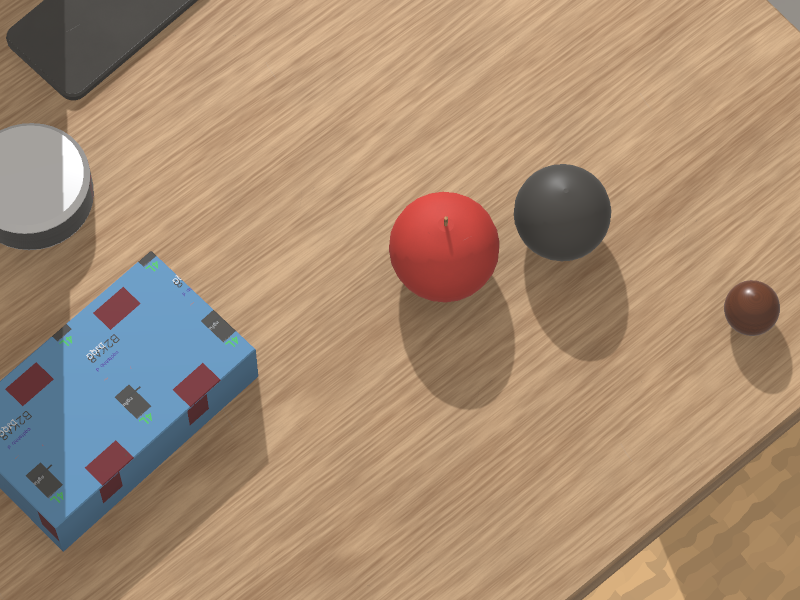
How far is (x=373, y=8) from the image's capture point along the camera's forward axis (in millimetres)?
1838

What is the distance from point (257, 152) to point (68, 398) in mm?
243

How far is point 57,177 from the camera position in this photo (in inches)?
68.47

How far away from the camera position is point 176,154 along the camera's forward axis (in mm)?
1787

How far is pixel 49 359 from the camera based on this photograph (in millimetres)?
1669

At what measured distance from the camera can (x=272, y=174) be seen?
178.1 cm

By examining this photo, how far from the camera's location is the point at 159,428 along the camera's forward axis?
1.650 metres

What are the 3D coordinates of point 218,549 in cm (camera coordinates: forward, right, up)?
(166.7, -11.9, -16.4)

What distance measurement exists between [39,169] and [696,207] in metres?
0.457

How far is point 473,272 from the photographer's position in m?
1.695

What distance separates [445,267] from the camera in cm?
168.8

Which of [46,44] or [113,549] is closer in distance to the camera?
[113,549]

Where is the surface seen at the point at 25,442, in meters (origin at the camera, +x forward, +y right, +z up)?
(1.645, -0.243, -0.093)

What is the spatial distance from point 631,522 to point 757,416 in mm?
116

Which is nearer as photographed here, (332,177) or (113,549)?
(113,549)

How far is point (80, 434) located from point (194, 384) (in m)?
0.081
